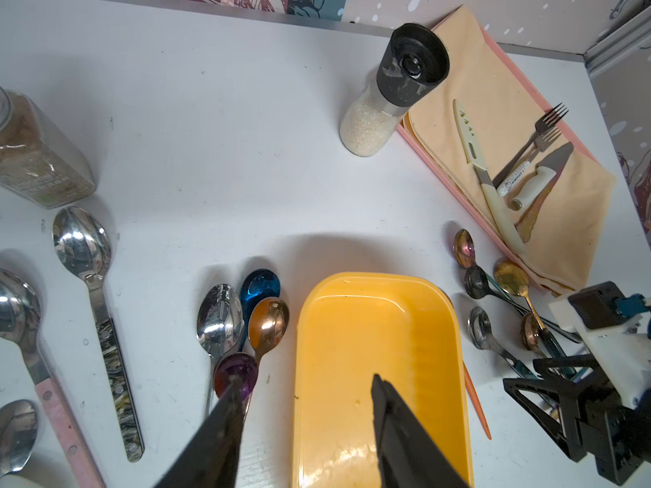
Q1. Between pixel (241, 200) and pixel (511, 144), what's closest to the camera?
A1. Pixel (241, 200)

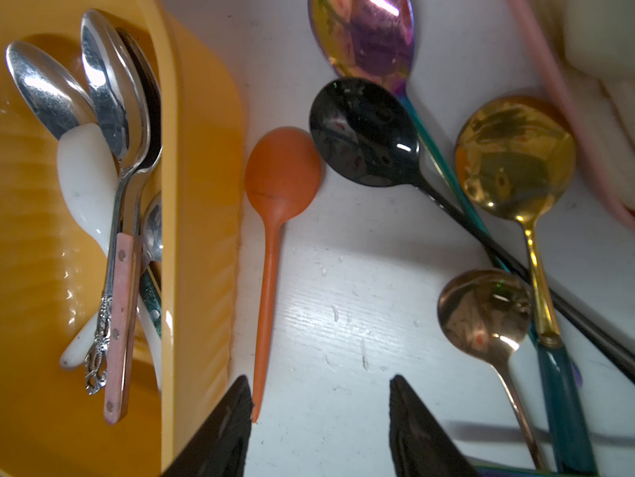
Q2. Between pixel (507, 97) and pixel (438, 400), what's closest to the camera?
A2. Pixel (507, 97)

